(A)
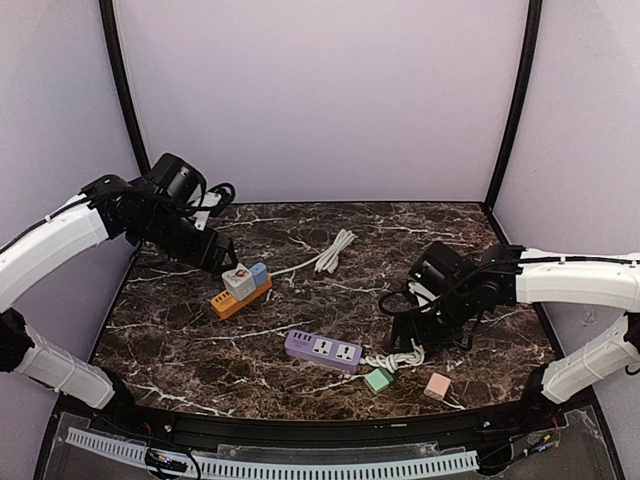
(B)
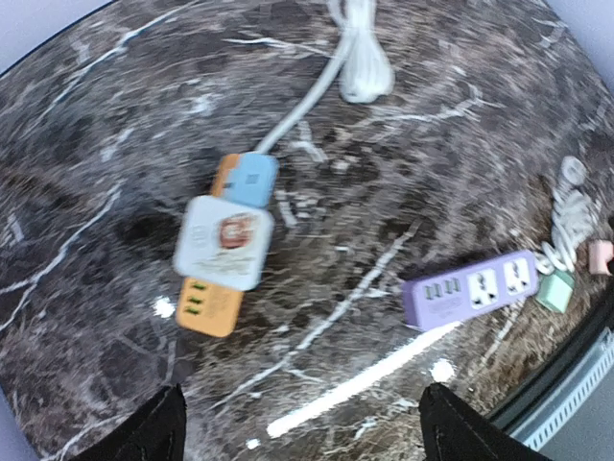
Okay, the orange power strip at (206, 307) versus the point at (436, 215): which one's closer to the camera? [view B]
Of the orange power strip at (206, 307) and the point at (436, 215), the one in front from the camera's view is the orange power strip at (206, 307).
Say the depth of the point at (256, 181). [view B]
The scene depth at the point at (256, 181) is 24.2 centimetres.
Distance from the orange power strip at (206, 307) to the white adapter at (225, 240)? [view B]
Measured in 3D, the distance from the white adapter at (225, 240) to the orange power strip at (206, 307) is 8.2 centimetres.
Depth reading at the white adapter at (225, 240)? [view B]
The estimated depth of the white adapter at (225, 240) from the camera is 21.5 centimetres.
